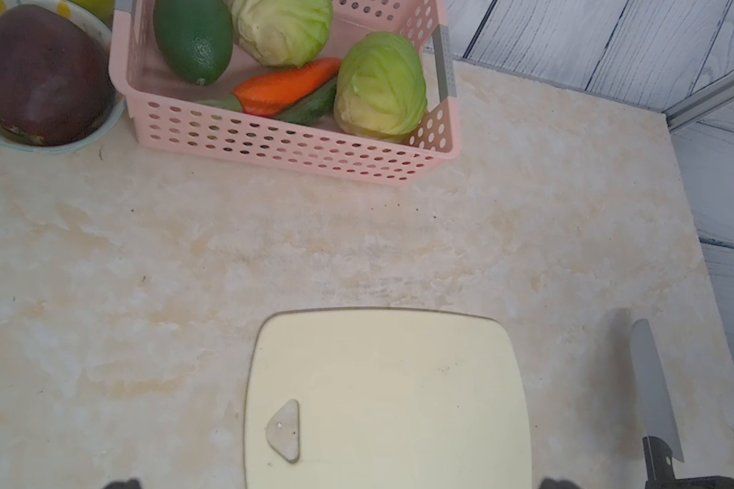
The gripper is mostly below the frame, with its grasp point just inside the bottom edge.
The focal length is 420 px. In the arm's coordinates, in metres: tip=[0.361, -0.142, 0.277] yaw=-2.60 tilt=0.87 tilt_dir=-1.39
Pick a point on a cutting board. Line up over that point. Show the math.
Cutting board: at (386, 397)
Spot straight below the gripper: (191, 420)
Offset right in the image ≈ 0.172 m
Offset up in the image ≈ 0.014 m
Image right, in the arm's axes = (cos(yaw), sin(yaw)) = (cos(-2.60), sin(-2.60)) = (-0.857, -0.516)
Image up, in the arm's axes = (-sin(yaw), cos(yaw)) = (0.516, -0.857)
Move = offset right × image right + offset up × image up = 0.172 × (-0.857, -0.516) + 0.014 × (0.516, -0.857) = (-0.140, -0.101) m
Goal = tip + move = (0.361, -0.142) + (-0.140, -0.101) = (0.221, -0.243) m
Distance to move = √((-0.140)² + (-0.101)²) = 0.173 m
Lined up before moving (within 0.02 m)? 0.173 ≥ 0.02, so no
